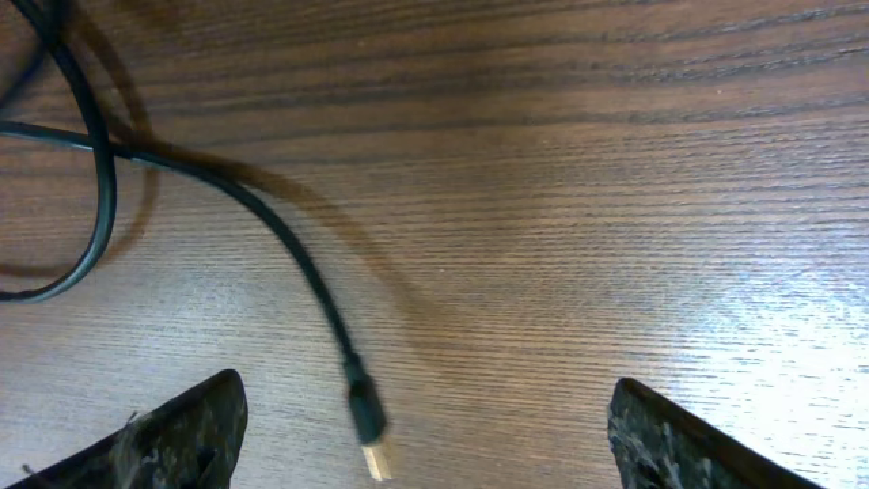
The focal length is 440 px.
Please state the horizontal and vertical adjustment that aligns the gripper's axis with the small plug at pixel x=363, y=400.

Left 2.7 centimetres; down 5.8 centimetres

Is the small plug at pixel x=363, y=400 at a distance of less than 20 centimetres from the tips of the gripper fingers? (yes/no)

Yes

